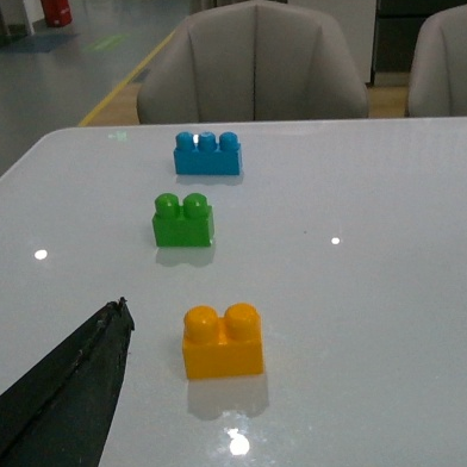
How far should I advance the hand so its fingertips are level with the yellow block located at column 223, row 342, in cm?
18.8
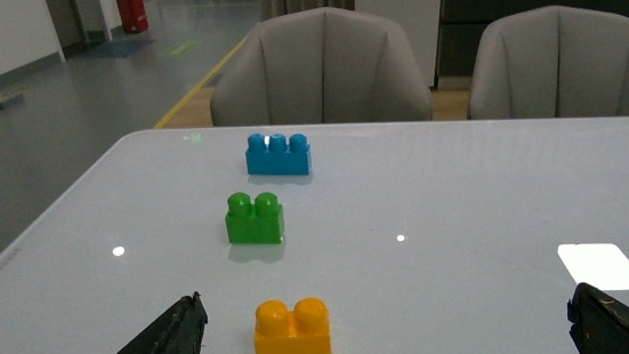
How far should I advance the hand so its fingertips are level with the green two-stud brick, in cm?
36.9
